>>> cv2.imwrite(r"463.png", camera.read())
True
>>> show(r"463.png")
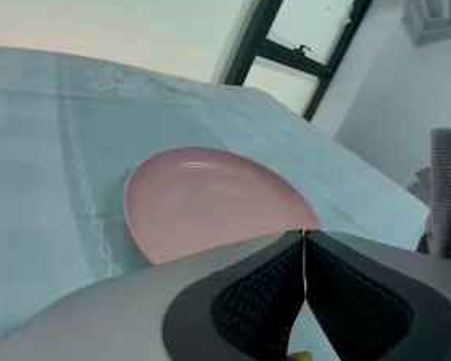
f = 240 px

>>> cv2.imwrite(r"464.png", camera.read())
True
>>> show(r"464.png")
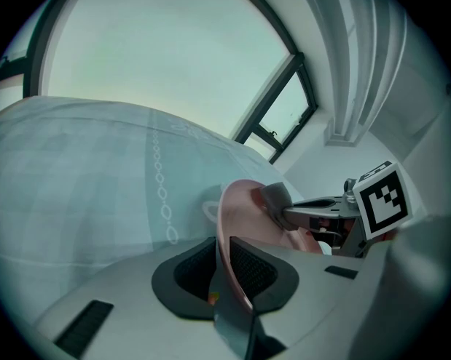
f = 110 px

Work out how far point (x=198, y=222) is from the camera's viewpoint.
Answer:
12.5 cm
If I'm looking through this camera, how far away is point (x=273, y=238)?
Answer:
16.6 cm
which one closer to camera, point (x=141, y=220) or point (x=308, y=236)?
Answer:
point (x=141, y=220)
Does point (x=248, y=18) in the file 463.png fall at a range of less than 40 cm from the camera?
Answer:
no
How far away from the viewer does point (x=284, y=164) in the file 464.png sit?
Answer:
152.8 cm
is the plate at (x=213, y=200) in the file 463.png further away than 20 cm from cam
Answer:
yes
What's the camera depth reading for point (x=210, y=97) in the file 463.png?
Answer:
67.8 cm
